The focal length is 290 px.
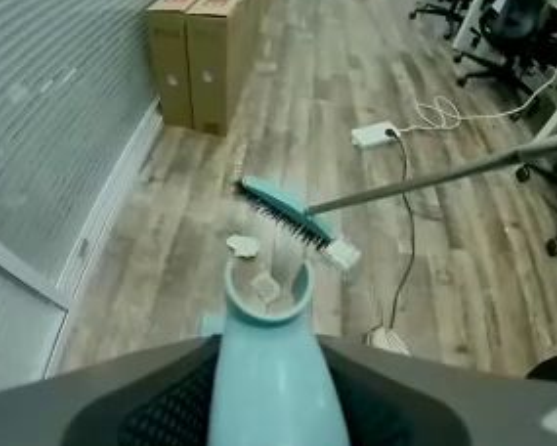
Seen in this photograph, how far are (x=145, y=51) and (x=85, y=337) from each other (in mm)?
890

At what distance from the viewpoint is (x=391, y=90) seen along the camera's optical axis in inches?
55.79

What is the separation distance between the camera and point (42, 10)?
364 millimetres

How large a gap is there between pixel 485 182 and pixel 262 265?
3.407 ft

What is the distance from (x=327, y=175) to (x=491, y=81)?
1729mm

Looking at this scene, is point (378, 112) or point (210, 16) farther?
point (378, 112)

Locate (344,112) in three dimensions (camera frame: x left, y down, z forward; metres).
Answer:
(-0.302, -0.489, 1.247)

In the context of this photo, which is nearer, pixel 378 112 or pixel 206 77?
pixel 206 77

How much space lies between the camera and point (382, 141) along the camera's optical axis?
1148mm

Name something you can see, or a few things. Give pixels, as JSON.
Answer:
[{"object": "teal dustpan handle", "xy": [276, 415]}]

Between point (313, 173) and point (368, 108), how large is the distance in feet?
1.761

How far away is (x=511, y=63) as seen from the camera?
1.512 metres

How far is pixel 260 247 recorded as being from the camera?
0.849 meters

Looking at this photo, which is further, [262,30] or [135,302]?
[262,30]

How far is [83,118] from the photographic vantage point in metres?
0.604

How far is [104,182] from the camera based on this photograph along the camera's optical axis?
792mm

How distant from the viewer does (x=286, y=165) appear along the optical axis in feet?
3.382

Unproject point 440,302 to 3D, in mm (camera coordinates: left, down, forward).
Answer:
(-488, 245, 834)
